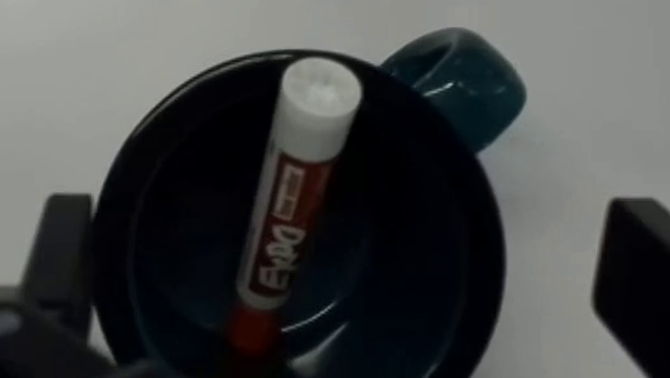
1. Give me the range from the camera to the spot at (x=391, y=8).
~12.9 inches
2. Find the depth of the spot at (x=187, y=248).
~11.9 inches
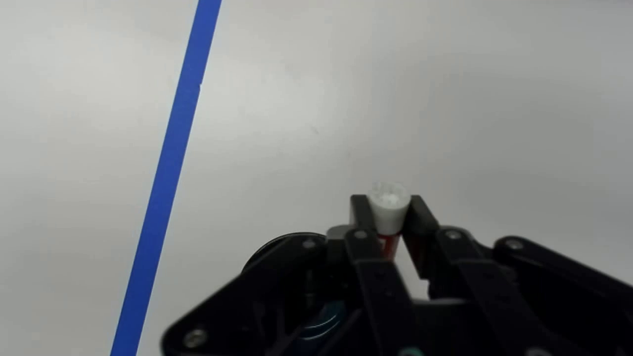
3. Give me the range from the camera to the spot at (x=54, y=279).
~13.7 inches
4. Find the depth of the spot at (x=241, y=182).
~14.2 inches
